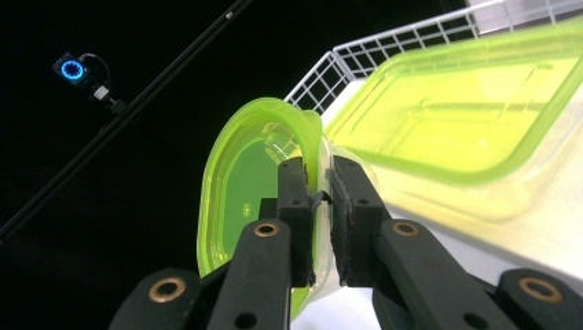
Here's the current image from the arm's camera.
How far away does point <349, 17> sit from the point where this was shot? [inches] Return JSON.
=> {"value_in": 52.0}
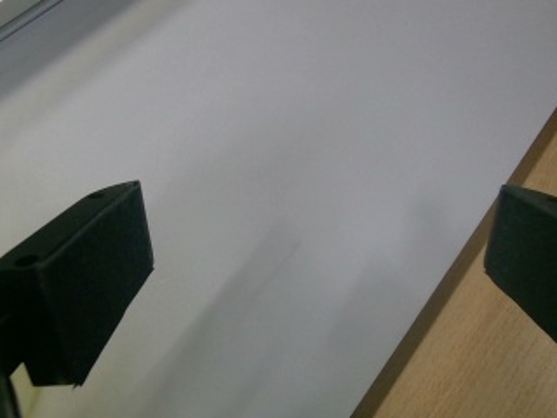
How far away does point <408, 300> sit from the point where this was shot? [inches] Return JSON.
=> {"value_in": 4.7}
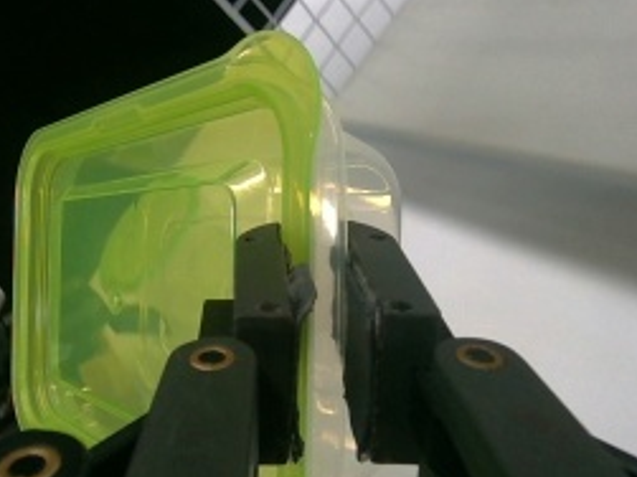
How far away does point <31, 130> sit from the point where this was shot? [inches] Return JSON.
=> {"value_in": 42.0}
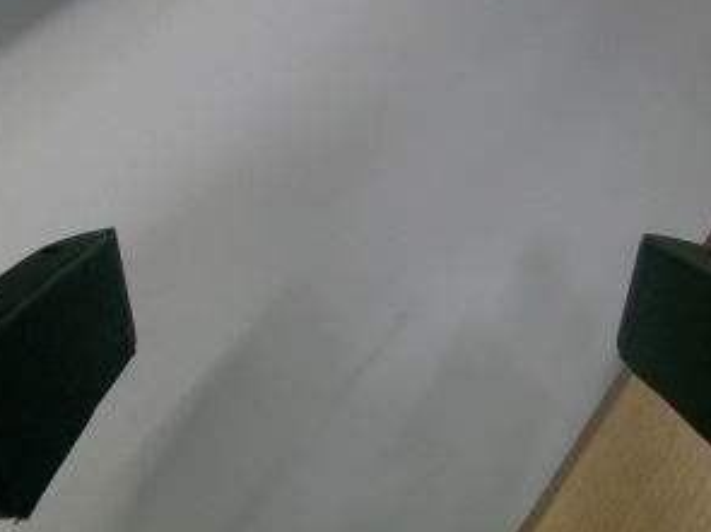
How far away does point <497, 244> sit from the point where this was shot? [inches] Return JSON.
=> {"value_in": 5.2}
